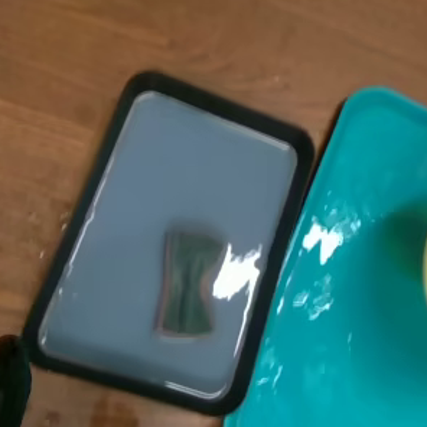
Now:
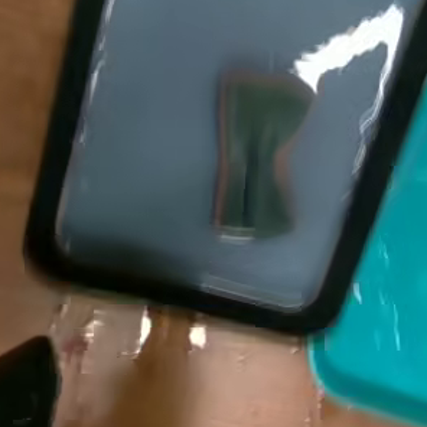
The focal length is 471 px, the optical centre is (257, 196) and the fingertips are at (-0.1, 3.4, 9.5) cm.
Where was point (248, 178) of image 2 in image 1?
[183, 294]
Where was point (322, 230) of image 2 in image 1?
[232, 333]
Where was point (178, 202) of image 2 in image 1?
[131, 314]
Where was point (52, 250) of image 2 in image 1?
[36, 346]
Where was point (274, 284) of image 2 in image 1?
[199, 377]
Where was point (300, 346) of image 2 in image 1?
out of view
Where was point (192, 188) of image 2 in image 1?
[142, 304]
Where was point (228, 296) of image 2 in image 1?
[164, 386]
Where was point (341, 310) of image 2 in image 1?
[246, 398]
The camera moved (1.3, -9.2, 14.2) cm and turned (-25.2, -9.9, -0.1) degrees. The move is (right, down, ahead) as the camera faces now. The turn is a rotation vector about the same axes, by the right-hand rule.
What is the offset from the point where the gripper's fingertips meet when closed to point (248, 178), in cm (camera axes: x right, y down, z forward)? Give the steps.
Same point in image 1: (183, 294)
Lens distortion: small
Without the rotation = (183, 294) rotated by (25.2, 9.9, 0.1) degrees = (266, 83)
Parallax in y = 83 - 178 = -95 px
Pixels from centre = 83 - 196 = -113 px
Depth = (focal length · move down - pixels from centre · move ahead) / parallax = (471 · (-9.2) - (-113) · 14.2) / (-95) = (-4333.2 - (-1604.6)) / (-95) = -2728.6 / (-95) = 28.7 cm
Right of the camera = (x - centre x) · depth / focal length = (248 - 257) · 28.7 / 471 = -0.5 cm
Down from the camera = (y - centre y) · depth / focal length = (178 - 196) · 28.7 / 471 = -1.1 cm
From the fingertips = (right, down, depth) - fingertips = (-0.5, -1.1, 28.7) - (-0.1, 3.4, 9.5) = (-0.4, -4.5, 19.2) cm
Would closing now pinch that exact spot? no
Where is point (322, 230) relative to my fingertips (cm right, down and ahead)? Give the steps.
Same point in image 1: (232, 333)
Lens distortion: small
Without the rotation = (232, 333) rotated by (25.2, 9.9, 0.1) degrees = (315, 121)
Parallax in y = 121 - 230 = -109 px
Pixels from centre = 121 - 196 = -75 px
Depth = (focal length · move down - pixels from centre · move ahead) / parallax = (471 · (-9.2) - (-75) · 14.2) / (-109) = (-4333.2 - (-1065)) / (-109) = -3268.2 / (-109) = 30.0 cm
Right of the camera = (x - centre x) · depth / focal length = (322 - 257) · 30.0 / 471 = 4.1 cm
Down from the camera = (y - centre y) · depth / focal length = (230 - 196) · 30.0 / 471 = 2.2 cm
From the fingertips = (right, down, depth) - fingertips = (4.1, 2.2, 30.0) - (-0.1, 3.4, 9.5) = (4.2, -1.2, 20.5) cm
Would closing now pinch that exact spot? no
